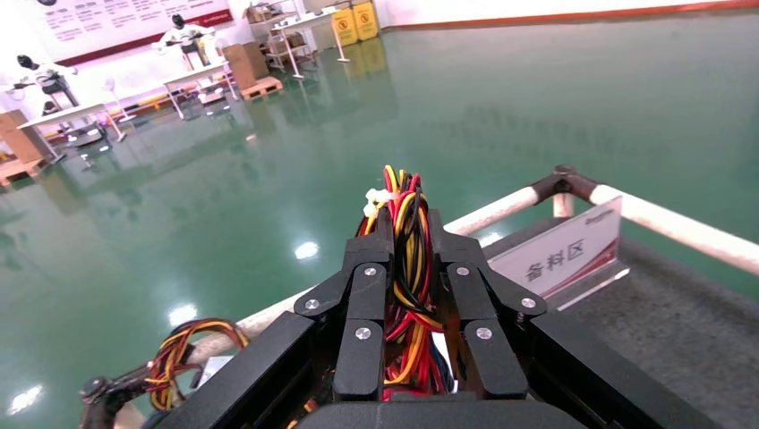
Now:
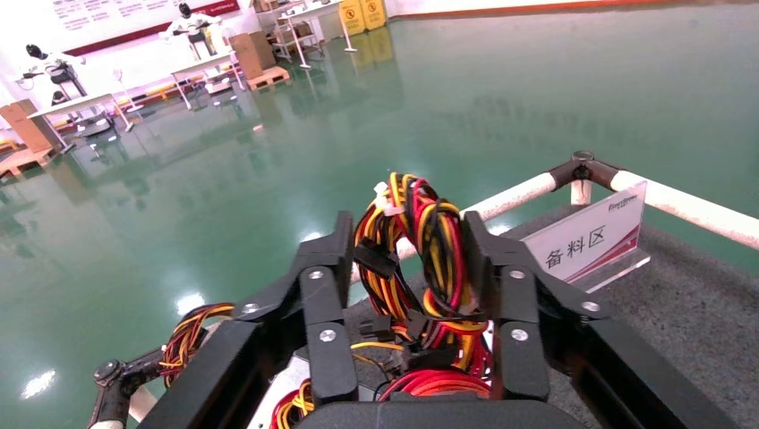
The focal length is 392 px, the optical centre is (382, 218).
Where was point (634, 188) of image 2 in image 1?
[610, 202]
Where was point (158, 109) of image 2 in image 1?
[151, 119]
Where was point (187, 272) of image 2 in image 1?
[179, 283]
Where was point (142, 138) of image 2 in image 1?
[135, 148]
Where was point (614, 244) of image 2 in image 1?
[593, 257]
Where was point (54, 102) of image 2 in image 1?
[45, 112]
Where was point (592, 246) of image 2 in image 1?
[572, 259]
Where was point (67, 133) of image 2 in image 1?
[58, 143]
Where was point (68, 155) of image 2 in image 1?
[59, 165]
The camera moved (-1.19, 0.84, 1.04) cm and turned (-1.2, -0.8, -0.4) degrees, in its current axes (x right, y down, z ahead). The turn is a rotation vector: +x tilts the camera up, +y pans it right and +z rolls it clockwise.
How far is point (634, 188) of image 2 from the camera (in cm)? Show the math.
Same point in image 1: (610, 202)
Lens distortion: small
Without the rotation = (610, 202) rotated by (1.2, 0.8, 0.4) degrees = (618, 195)
Disparity in x = 618 - 634 = -16 px
Pixels from centre = 618 - 382 = 236 px
Depth = (focal length * move right - pixels from centre * move ahead) / disparity = (392 * (-1.19) - 236 * 1.04) / (-16) = (-466.48 - 245.44) / (-16) = -711.92 / (-16) = 44.5 cm
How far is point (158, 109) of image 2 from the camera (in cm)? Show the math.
Same point in image 1: (151, 119)
Lens distortion: small
Without the rotation = (151, 119) rotated by (1.2, 0.8, 0.4) degrees = (158, 109)
Disparity in x = 158 - 158 = 0 px, too small to triangulate
Depth by eye ~ 769.3 cm
